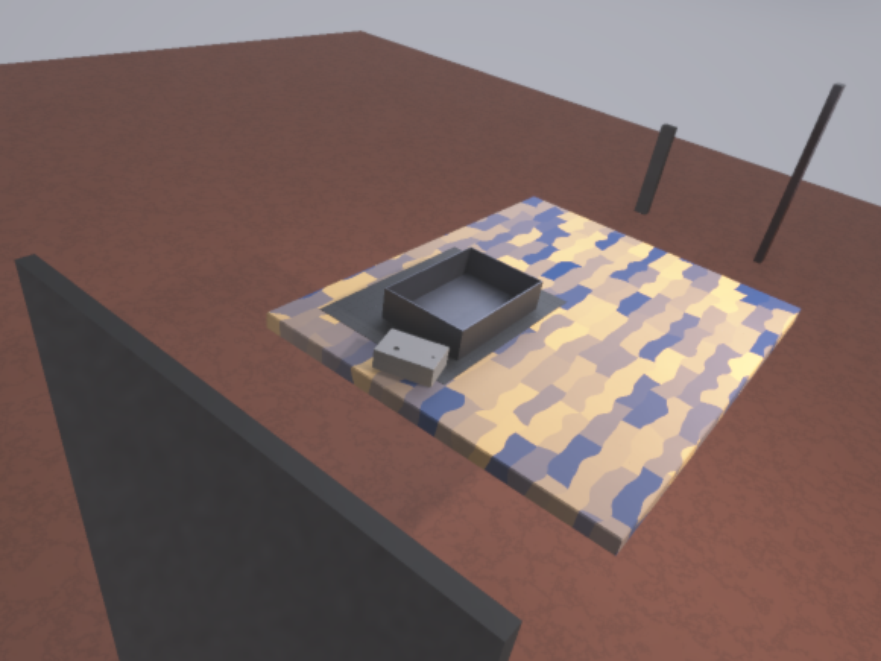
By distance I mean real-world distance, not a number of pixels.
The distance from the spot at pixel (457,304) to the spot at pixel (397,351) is 20 cm.
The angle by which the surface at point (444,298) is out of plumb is 90°.
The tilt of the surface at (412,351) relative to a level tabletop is 0°.
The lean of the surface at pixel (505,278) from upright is 0°.
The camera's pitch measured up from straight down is 57°.
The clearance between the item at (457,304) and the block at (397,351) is 2 cm.
